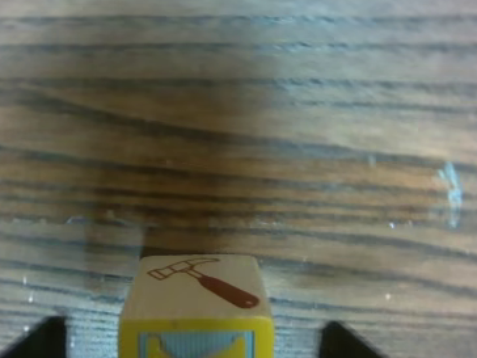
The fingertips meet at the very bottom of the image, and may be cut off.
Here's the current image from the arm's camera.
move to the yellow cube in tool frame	1 mm to the left, 15 mm up and 11 mm back
